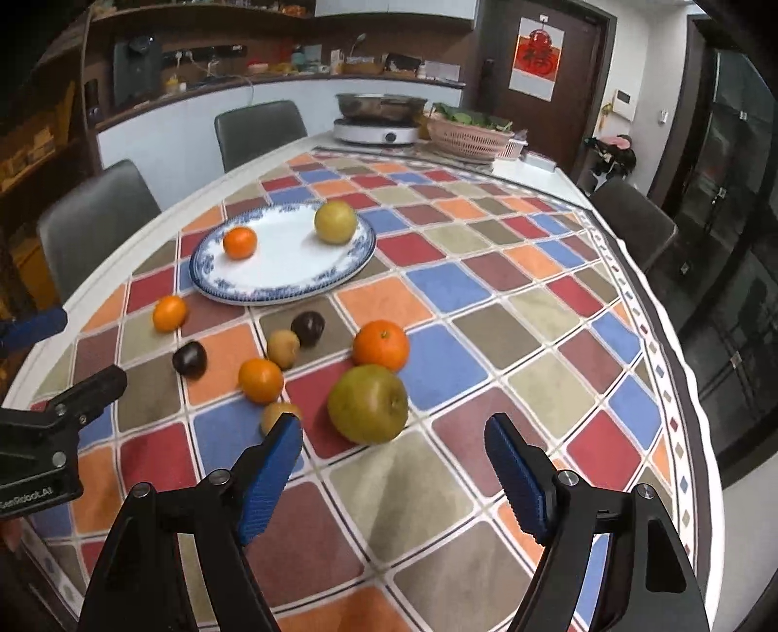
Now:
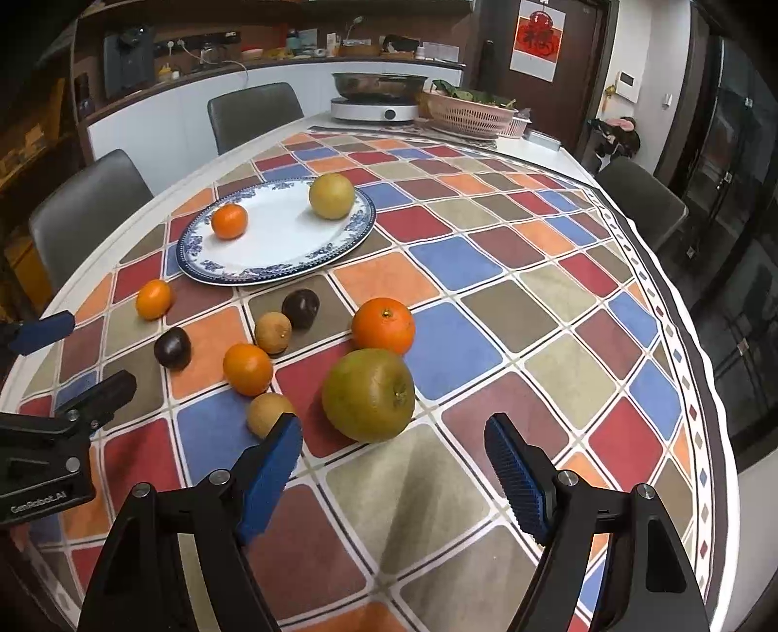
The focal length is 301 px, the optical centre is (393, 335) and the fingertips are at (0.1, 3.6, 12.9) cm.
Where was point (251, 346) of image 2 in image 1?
[264, 360]
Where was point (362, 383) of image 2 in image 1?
[362, 394]
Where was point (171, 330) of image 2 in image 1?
[188, 343]
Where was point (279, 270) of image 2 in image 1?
[288, 291]
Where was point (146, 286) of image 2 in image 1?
[162, 300]
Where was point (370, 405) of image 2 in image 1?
[369, 414]
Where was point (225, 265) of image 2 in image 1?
[236, 284]
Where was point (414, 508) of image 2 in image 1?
[406, 505]
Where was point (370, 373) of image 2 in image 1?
[370, 386]
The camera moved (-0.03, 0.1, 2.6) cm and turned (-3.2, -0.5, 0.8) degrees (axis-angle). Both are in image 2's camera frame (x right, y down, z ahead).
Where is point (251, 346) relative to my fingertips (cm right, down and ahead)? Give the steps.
In image 1: (264, 360)
Lens distortion: too large to triangulate
Estimated depth ≈ 16.5 cm
Right of the camera ≈ -8.5 cm
Down from the camera ≈ 0.7 cm
From the fingertips = (right, down, depth) - fingertips = (-8.5, 0.7, 16.5) - (0.1, 3.6, 12.9) = (-8.6, -2.9, 3.6) cm
Would the fingertips close on that exact spot? no
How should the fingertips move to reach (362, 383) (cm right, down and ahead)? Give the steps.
In image 1: (362, 394)
Lens distortion: small
Without the rotation = (362, 394) rotated by (3.2, 0.5, -0.8) degrees = (366, 377)
Parallax in y = 377 - 383 = -6 px, too small to triangulate
Estimated depth ≈ 13.5 cm
Right of the camera = (x - centre x) × depth / focal length = (362 - 393) × 13.5 / 301 = -1.4 cm
Down from the camera = (y - centre y) × depth / focal length = (383 - 335) × 13.5 / 301 = 2.2 cm
From the fingertips = (right, down, depth) - fingertips = (-1.4, 2.2, 13.5) - (0.1, 3.6, 12.9) = (-1.5, -1.4, 0.6) cm
Would the fingertips close on that exact spot? maybe
